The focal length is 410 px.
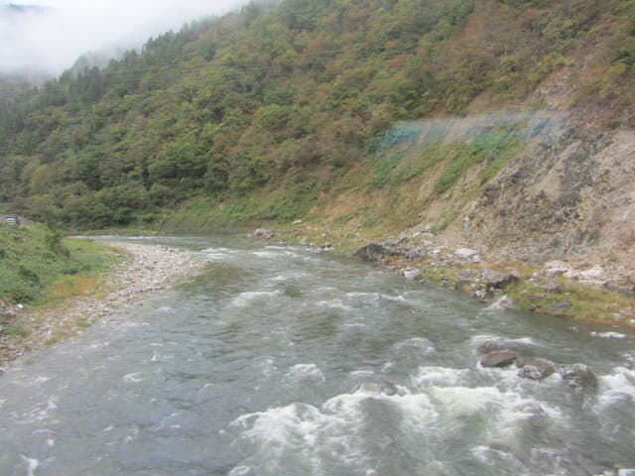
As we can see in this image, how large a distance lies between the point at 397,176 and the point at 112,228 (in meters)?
39.7

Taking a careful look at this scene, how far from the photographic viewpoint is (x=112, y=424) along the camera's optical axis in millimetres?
6910

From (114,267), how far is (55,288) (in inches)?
221

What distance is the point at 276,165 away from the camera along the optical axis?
4784cm

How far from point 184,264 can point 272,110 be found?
35.4 m

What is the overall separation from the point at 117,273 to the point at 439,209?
1785 cm

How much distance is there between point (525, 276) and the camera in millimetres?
14312

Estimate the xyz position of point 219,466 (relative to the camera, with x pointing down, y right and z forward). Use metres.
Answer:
(3.29, -1.41, 5.91)

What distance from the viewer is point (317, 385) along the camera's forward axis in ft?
27.0

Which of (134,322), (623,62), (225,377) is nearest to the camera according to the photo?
(225,377)

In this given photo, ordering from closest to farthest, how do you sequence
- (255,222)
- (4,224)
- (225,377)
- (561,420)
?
(561,420)
(225,377)
(4,224)
(255,222)

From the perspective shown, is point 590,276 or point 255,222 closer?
point 590,276

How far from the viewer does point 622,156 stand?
15.5 m

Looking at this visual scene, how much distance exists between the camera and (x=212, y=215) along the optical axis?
5066cm

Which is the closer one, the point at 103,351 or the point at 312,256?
the point at 103,351

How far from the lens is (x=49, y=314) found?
12266 millimetres

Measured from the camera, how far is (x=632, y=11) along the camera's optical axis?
20.3 metres

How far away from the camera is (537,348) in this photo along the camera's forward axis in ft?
31.8

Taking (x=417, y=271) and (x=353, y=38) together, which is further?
(x=353, y=38)

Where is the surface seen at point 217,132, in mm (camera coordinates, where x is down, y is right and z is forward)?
(-14906, -14066, 57938)

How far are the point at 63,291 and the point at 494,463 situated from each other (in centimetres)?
1431

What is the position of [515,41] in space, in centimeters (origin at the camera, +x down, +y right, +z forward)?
(-1352, 1359, 2820)

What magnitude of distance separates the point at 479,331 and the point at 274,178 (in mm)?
39197
